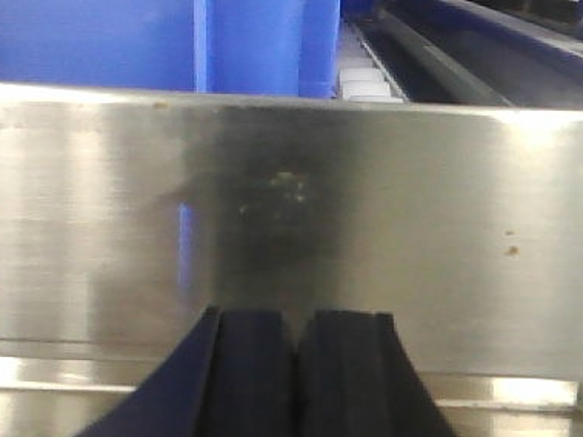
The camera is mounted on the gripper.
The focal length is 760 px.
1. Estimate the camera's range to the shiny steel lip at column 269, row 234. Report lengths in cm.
19.6 centimetres.
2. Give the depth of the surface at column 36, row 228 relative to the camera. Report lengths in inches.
7.5 inches.
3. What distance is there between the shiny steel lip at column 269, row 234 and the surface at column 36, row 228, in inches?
2.3 inches.
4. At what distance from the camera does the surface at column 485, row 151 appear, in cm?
18.6 centimetres.
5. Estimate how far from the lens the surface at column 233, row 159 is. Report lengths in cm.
18.5 centimetres.
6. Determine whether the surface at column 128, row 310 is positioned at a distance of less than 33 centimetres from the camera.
Yes.
